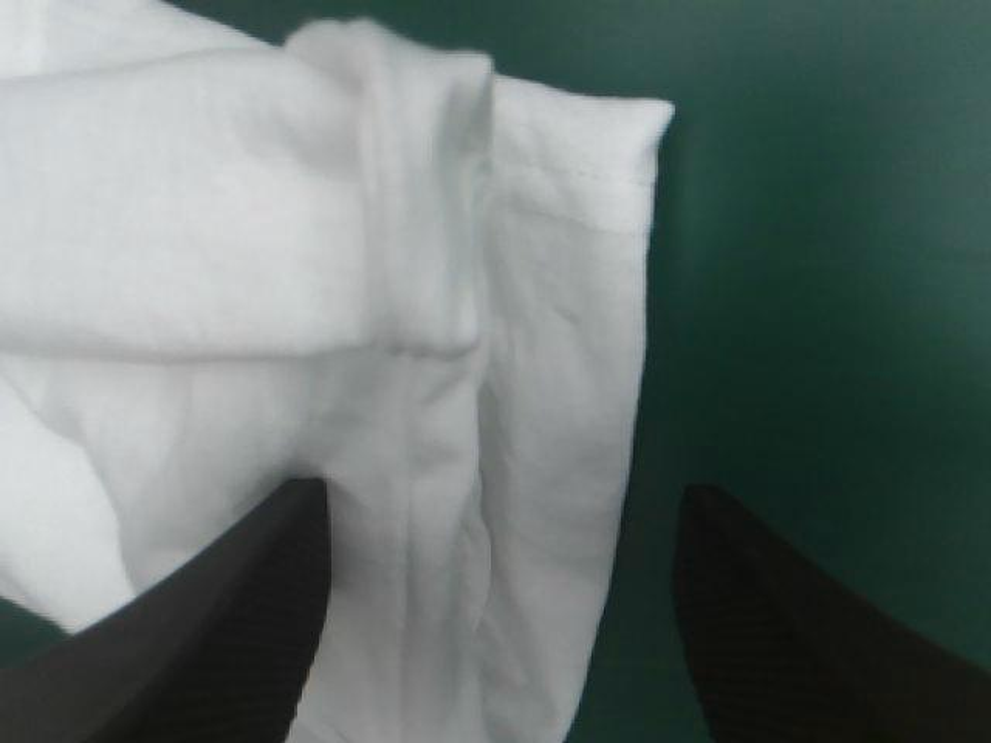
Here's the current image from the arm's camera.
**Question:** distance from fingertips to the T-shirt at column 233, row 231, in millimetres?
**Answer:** About 62 mm

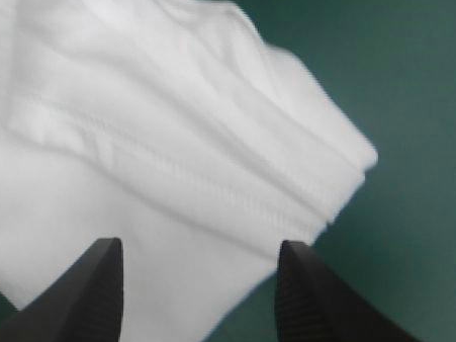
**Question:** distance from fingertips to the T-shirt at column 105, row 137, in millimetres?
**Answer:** About 109 mm

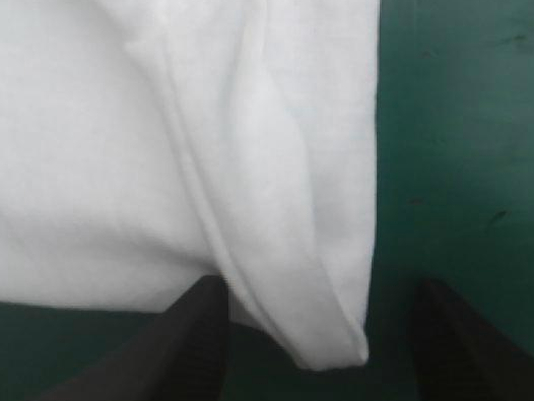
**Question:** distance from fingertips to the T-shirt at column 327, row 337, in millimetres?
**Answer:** About 7 mm

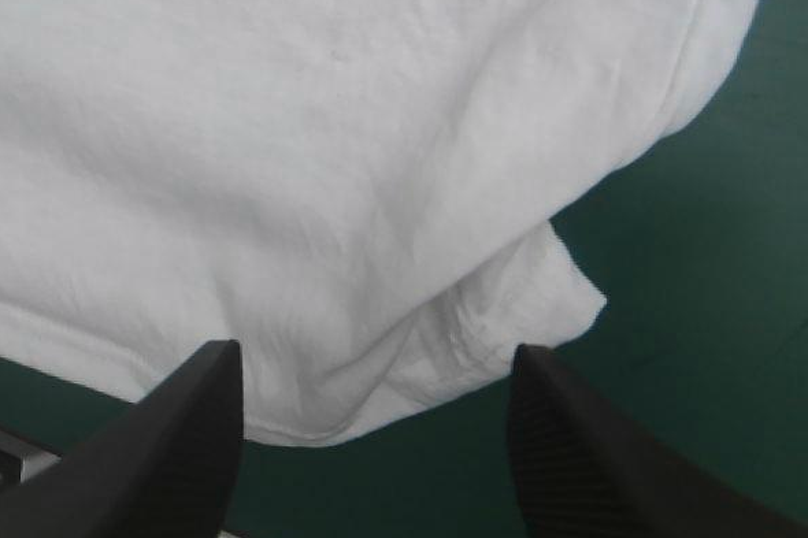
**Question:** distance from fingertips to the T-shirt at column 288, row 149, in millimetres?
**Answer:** About 77 mm

